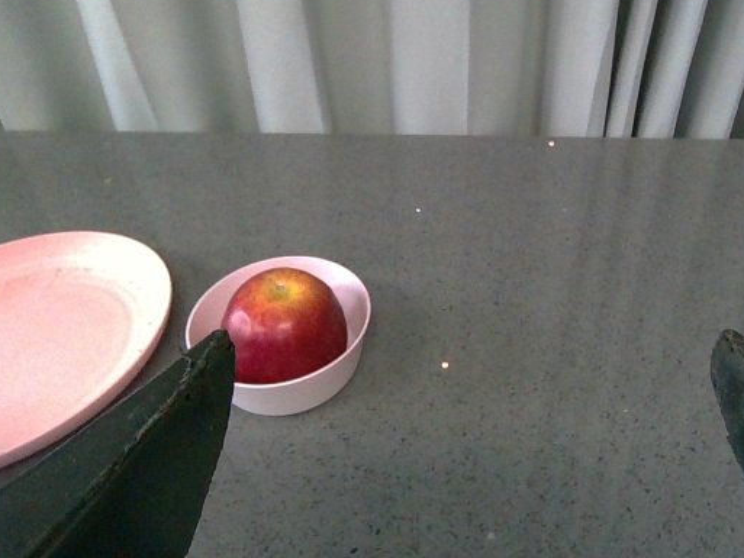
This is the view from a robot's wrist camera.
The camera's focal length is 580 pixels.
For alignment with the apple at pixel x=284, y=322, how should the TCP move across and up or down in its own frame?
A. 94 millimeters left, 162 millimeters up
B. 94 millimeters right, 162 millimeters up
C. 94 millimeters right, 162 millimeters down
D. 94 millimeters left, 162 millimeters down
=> D
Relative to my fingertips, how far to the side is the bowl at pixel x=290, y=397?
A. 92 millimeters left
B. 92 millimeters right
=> A
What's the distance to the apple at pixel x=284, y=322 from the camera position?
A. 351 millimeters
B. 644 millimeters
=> A
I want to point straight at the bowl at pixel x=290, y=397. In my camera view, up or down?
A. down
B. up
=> A
